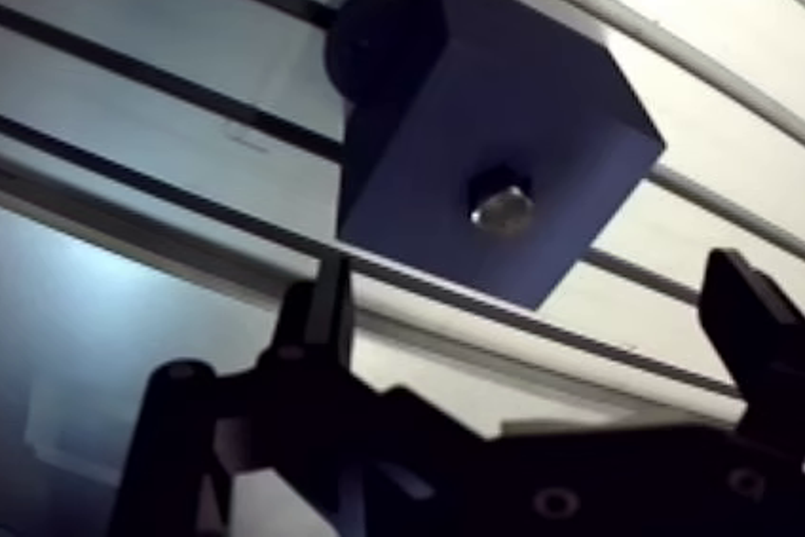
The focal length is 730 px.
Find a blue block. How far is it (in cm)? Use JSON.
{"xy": [447, 109], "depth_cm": 19.8}
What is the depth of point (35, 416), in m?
0.372
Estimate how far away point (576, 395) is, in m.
0.372
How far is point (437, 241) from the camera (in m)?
0.224
